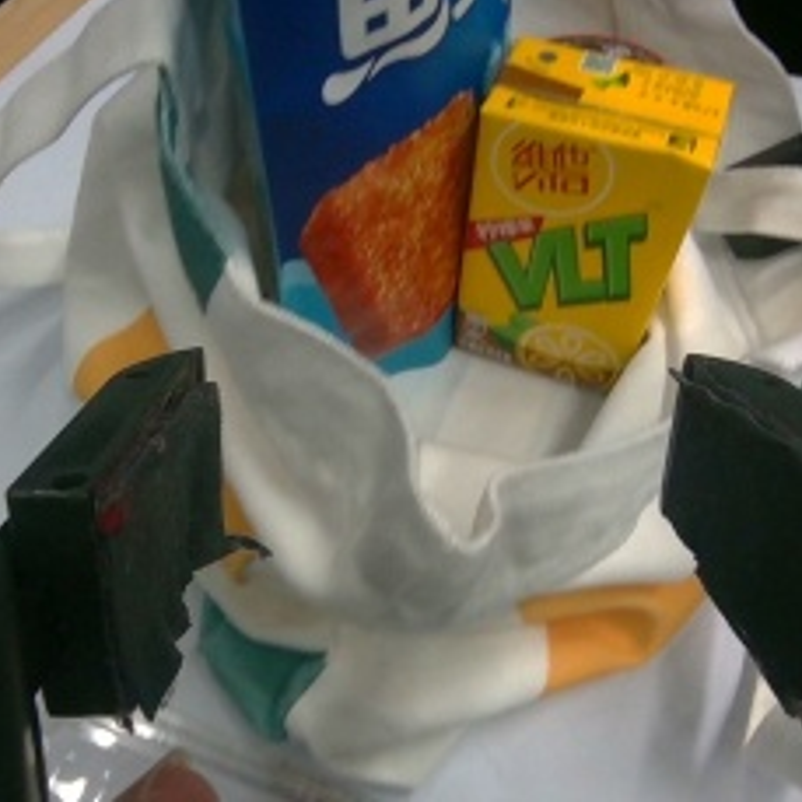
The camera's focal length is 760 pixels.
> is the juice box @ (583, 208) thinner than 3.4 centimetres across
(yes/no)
no
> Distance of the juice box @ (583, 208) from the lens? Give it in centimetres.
Its depth is about 21.9 centimetres.
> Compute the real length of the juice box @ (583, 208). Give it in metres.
About 0.108 metres, I think.
